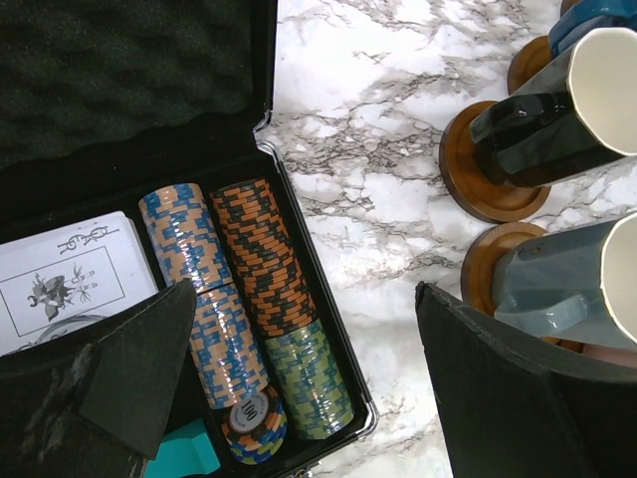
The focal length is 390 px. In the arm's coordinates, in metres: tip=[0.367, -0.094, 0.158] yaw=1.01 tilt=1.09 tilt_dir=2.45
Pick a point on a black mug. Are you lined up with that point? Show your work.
Black mug: at (567, 124)
Going straight down, the gripper lands at: (273, 303)
Error right in the image ≈ 0.167 m
Error up in the image ≈ 0.105 m
Image right, in the arm's axes = (cos(yaw), sin(yaw)) = (cos(1.01), sin(1.01)) = (0.532, 0.847)
Image up, in the arm's axes = (-sin(yaw), cos(yaw)) = (-0.847, 0.532)
Move = error right · image right + error up · image up = 0.167 · (0.532, 0.847) + 0.105 · (-0.847, 0.532) = (0.000, 0.197) m
Goal = tip + move = (0.367, -0.094) + (0.000, 0.197) = (0.367, 0.103) m
Length of the move = √(0.000² + 0.197²) = 0.197 m
Lined up (within 0.02 m)? 0.197 ≥ 0.02, so no
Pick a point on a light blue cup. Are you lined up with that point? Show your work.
Light blue cup: at (587, 15)
Going straight down, the gripper lands at: (273, 303)
Error right in the image ≈ 0.200 m
Error up in the image ≈ 0.192 m
Image right, in the arm's axes = (cos(yaw), sin(yaw)) = (cos(1.01), sin(1.01)) = (0.532, 0.847)
Image up, in the arm's axes = (-sin(yaw), cos(yaw)) = (-0.847, 0.532)
Move = error right · image right + error up · image up = 0.200 · (0.532, 0.847) + 0.192 · (-0.847, 0.532) = (-0.056, 0.272) m
Goal = tip + move = (0.367, -0.094) + (-0.056, 0.272) = (0.311, 0.178) m
Length of the move = √((-0.056)² + 0.272²) = 0.278 m
Lined up (within 0.02 m)? 0.278 ≥ 0.02, so no
